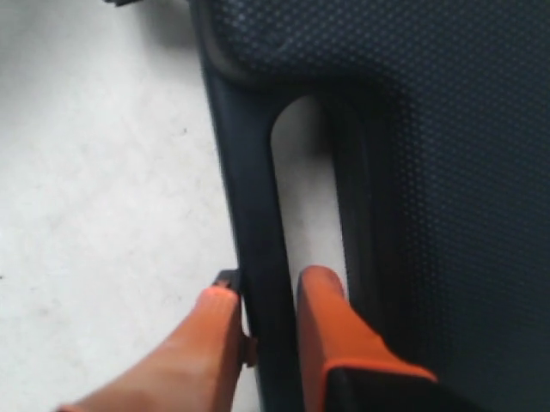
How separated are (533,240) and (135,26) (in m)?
0.127

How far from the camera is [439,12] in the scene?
96 millimetres

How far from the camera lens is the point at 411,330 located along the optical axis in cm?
11.2

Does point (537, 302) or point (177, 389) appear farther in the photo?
point (537, 302)

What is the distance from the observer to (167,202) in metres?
0.139

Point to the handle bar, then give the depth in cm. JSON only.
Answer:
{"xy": [256, 196], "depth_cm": 10.3}

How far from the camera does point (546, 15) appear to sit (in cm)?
10.3

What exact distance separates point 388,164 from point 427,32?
0.102 feet

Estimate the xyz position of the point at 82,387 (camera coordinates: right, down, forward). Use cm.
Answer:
(-6.6, 6.8, 14.7)

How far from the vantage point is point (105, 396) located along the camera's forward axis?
61mm

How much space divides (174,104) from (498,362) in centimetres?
12.1

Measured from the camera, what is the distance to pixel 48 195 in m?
0.133

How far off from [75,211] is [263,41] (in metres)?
0.085

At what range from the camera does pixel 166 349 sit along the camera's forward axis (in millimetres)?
77

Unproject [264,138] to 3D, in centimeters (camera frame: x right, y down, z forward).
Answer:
(-0.2, -1.2, 10.1)

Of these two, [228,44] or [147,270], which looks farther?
[147,270]

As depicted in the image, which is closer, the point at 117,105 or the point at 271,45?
the point at 271,45

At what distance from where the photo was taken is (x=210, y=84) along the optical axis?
0.322 feet
